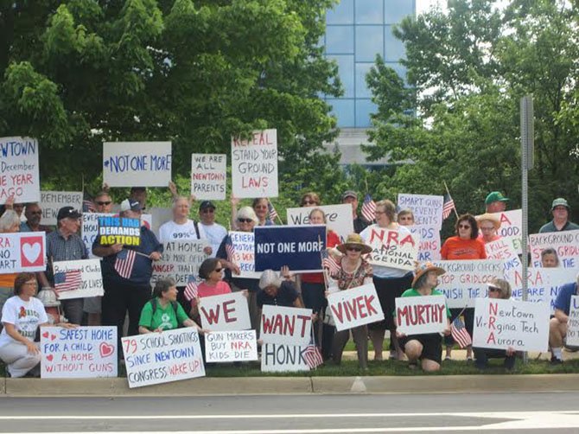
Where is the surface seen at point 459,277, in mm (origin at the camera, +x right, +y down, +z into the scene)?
(2154, 773, 14617)

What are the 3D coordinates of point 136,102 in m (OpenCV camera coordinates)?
(-2.23, -1.67, 16.81)

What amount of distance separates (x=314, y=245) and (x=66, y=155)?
4.59 metres

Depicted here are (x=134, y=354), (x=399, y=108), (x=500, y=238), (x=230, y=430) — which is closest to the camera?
(x=230, y=430)

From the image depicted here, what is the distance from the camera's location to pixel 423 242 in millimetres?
16312

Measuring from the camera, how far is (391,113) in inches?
1929

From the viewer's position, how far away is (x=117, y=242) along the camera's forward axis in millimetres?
13891

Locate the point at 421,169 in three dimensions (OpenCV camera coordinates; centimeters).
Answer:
(427, -153, 3734)

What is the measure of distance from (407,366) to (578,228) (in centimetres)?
345

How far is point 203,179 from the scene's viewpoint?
16.3 m

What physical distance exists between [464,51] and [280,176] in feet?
36.4

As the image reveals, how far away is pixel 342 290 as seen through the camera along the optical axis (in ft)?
45.7

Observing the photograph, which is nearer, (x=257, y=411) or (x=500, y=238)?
(x=257, y=411)

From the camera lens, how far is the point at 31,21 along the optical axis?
16.5 m

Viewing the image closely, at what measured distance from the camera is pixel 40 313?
13422 mm

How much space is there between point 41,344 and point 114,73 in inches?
156

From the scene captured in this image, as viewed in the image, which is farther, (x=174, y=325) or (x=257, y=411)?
(x=174, y=325)

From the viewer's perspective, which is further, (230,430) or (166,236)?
(166,236)

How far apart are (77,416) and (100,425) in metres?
0.81

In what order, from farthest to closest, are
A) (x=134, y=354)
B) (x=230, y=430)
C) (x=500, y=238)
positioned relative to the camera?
1. (x=500, y=238)
2. (x=134, y=354)
3. (x=230, y=430)

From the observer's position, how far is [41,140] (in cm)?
1559

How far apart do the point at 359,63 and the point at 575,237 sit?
5180 centimetres

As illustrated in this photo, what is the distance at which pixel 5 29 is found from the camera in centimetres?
1661
